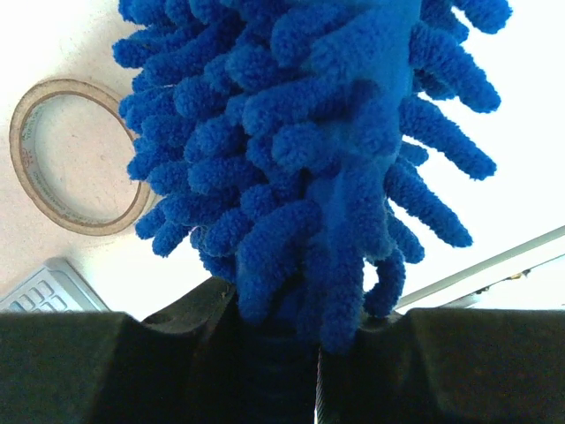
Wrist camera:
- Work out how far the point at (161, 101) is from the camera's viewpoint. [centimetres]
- 8.8 centimetres
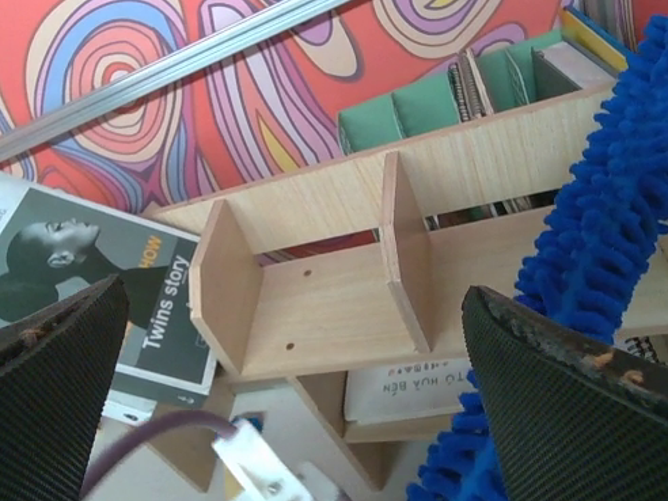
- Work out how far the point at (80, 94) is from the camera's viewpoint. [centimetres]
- 74.9 centimetres
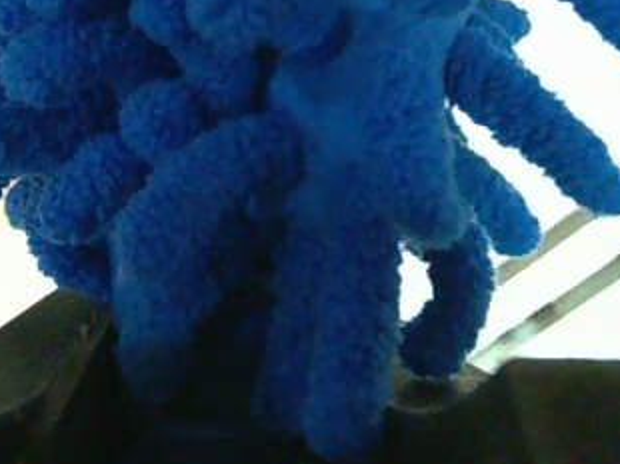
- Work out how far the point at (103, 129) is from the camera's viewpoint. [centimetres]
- 8.3 centimetres
